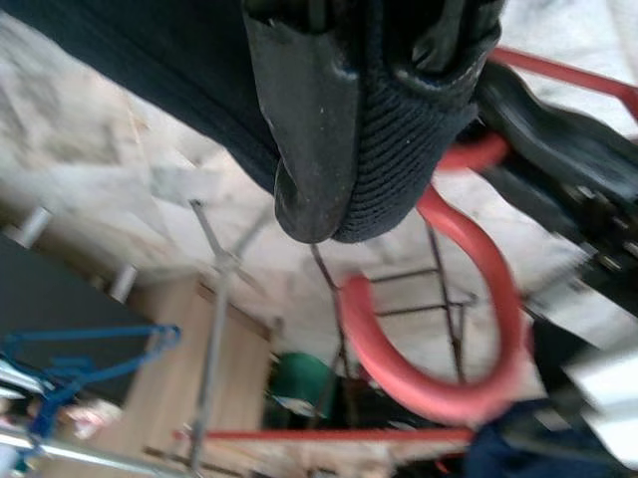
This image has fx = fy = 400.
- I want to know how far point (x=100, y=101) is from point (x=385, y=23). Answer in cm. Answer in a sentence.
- distance from point (x=100, y=101) to point (x=385, y=23) is roughly 120.5 cm
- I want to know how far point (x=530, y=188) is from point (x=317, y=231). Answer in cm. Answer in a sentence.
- distance from point (x=530, y=188) to point (x=317, y=231) is roughly 11.6 cm
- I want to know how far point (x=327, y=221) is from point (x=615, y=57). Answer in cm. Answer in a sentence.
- distance from point (x=327, y=221) to point (x=615, y=57) is roughly 113.0 cm
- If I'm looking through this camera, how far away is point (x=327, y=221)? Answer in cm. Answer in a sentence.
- From the lens, point (x=327, y=221) is about 7.8 cm away.
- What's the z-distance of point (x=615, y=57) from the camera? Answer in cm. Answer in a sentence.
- Looking through the camera, point (x=615, y=57) is about 88.7 cm away.
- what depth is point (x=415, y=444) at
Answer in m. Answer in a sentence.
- The range from the camera to point (x=415, y=444) is 0.876 m.
